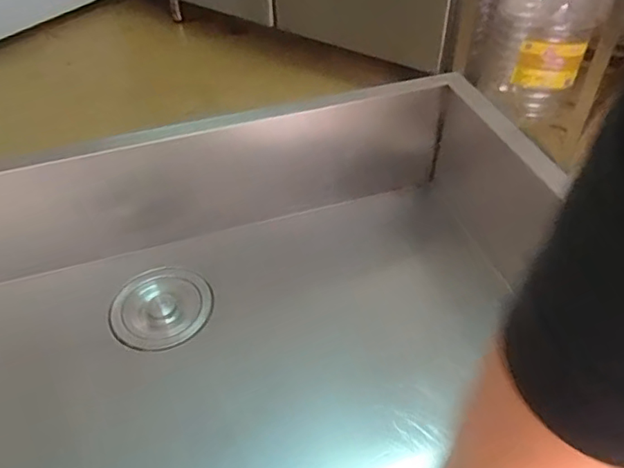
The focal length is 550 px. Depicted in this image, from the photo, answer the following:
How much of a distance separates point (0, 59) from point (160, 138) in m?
1.902

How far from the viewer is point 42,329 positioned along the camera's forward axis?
27.02 inches

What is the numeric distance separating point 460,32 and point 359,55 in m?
0.380

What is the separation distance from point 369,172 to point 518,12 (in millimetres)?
1020

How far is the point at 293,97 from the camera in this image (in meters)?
2.069

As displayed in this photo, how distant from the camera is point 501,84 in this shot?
1.628 m

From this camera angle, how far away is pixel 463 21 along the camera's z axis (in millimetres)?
1664

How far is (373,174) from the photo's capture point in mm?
722

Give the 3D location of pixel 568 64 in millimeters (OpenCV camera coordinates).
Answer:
(656, -435, 1402)

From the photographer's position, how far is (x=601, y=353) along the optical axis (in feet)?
0.666

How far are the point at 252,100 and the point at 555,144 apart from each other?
3.686ft

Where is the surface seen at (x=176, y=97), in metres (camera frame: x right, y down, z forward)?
(-0.512, -0.512, 2.065)

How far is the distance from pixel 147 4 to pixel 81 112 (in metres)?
0.840

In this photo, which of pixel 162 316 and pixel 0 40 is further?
pixel 0 40

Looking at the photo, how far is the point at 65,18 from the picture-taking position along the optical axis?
239.7cm

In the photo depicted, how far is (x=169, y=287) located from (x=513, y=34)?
1363mm

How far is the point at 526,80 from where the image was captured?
1414 millimetres

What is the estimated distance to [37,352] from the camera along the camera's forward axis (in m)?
0.695

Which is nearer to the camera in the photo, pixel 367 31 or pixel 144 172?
pixel 144 172

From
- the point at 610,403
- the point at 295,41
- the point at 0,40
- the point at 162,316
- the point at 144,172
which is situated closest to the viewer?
the point at 610,403

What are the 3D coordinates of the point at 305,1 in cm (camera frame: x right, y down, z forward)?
(-2.2, -77.5, 182.9)

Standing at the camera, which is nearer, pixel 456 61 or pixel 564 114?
pixel 564 114

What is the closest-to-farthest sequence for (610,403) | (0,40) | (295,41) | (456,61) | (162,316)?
(610,403) → (162,316) → (456,61) → (295,41) → (0,40)
